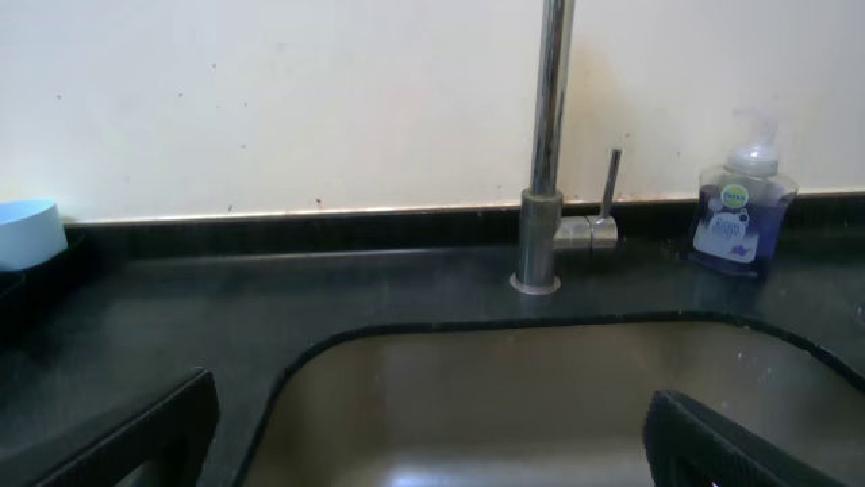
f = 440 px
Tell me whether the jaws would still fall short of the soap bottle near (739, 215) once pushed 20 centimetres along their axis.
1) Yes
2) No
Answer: 1) Yes
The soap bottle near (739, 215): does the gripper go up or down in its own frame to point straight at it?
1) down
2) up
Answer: 1) down
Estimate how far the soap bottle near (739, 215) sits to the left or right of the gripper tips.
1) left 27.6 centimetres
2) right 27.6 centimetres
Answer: 2) right 27.6 centimetres
